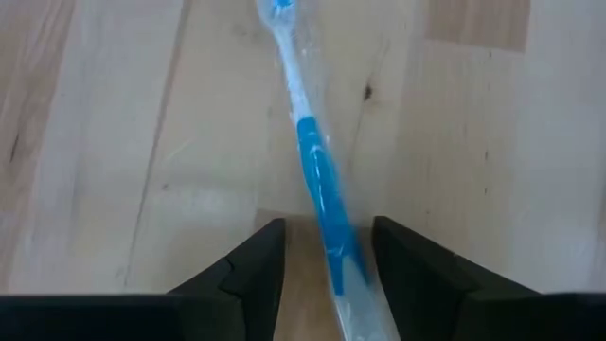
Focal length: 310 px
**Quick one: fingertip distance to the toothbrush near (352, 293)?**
0.02 meters.

